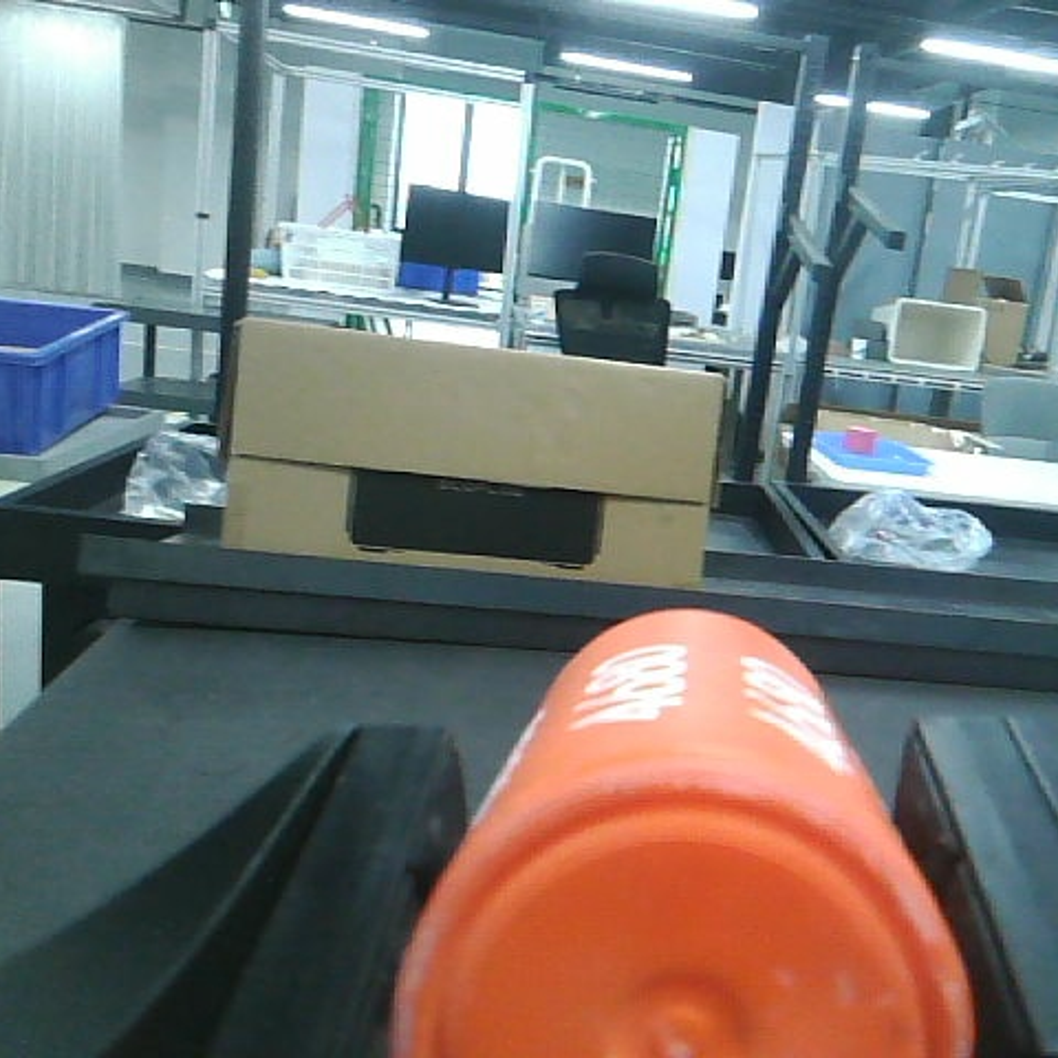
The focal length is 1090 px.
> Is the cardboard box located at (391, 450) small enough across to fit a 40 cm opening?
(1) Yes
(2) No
(1) Yes
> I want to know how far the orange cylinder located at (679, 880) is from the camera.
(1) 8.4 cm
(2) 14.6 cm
(1) 8.4 cm
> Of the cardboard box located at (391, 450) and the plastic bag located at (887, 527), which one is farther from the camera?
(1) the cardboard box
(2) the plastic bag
(2) the plastic bag
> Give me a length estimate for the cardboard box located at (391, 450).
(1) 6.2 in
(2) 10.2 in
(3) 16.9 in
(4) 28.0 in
(3) 16.9 in
